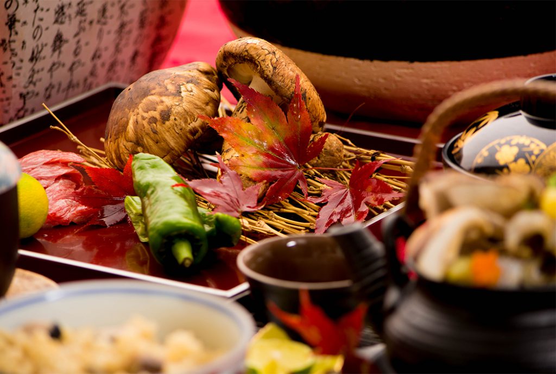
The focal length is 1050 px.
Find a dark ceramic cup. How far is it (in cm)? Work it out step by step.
Pixel: (303, 286)
Opposite edges: (248, 246), (360, 329)
Span in the image = √((360 − 248)² + (329 − 246)²) = 139 px
Real span ≈ 6.2 cm
Distance = focal length × real span ÷ span in the image = 1050 × 6.2 ÷ 139 = 46.8 cm
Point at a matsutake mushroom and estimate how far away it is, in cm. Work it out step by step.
Pixel: (273, 86)
Opposite edges: (228, 42), (341, 161)
Span in the image = √((341 − 228)² + (161 − 42)²) = 164 px
Real span ≈ 10.4 cm
Distance = focal length × real span ÷ span in the image = 1050 × 10.4 ÷ 164 = 66.6 cm
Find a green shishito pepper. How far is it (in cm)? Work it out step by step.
Pixel: (169, 213)
Opposite edges: (143, 153), (190, 264)
Span in the image = √((190 − 143)² + (264 − 153)²) = 121 px
Real span ≈ 6.5 cm
Distance = focal length × real span ÷ span in the image = 1050 × 6.5 ÷ 121 = 56.4 cm
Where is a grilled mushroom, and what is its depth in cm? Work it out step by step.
Pixel: (476, 192)
Opposite edges: (419, 193), (539, 192)
Span in the image = √((539 − 419)² + (193 − 192)²) = 120 px
Real span ≈ 4.6 cm
Distance = focal length × real span ÷ span in the image = 1050 × 4.6 ÷ 120 = 40.2 cm
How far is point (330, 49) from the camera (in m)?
0.83
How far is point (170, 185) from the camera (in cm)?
58.5
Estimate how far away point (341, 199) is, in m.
0.63
